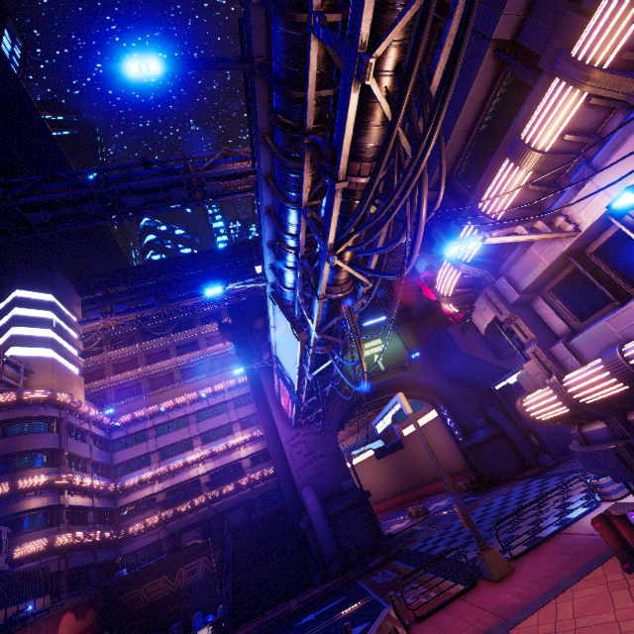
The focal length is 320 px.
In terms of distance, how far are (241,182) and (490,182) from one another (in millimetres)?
17060

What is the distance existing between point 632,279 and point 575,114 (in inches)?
147

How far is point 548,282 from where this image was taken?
8492mm

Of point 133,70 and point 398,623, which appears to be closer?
point 133,70

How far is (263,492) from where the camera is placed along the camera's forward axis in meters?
37.2

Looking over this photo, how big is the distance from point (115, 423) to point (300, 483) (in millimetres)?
24518

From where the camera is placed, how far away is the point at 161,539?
34062 mm

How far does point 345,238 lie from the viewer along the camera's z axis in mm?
10078

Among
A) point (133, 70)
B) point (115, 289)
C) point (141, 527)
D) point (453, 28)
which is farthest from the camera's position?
point (115, 289)

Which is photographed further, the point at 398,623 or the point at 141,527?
the point at 141,527

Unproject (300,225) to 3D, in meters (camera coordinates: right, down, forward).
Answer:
(-0.60, -3.38, 11.70)

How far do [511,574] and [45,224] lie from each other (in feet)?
93.5

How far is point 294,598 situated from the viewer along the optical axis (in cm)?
2173

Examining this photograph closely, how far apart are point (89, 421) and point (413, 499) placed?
41.3 metres

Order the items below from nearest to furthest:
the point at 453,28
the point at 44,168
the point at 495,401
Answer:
the point at 453,28 < the point at 495,401 < the point at 44,168

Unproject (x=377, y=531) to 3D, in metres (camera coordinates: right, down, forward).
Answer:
(4.76, 16.76, 24.77)

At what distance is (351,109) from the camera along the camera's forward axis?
6547 mm

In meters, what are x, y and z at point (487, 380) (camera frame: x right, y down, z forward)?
(16.65, 6.23, 30.89)

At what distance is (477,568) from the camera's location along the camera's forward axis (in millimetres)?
13461

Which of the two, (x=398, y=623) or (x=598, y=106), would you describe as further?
(x=398, y=623)

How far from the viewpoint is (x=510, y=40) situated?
7.61m

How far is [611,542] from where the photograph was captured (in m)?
6.92

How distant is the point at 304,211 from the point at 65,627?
111 feet
